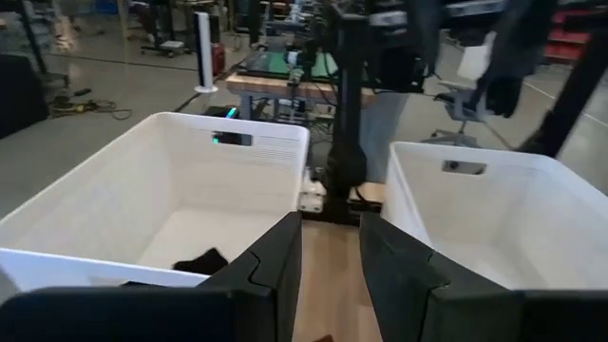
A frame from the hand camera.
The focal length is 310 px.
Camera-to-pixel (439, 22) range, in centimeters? 26.7
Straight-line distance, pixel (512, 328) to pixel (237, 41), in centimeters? 585.1
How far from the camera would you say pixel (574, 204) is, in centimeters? 48.2
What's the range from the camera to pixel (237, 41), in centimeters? 528.5
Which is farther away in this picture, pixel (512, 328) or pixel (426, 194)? pixel (426, 194)
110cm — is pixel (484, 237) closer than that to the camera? yes
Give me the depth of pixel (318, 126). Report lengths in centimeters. 269.2
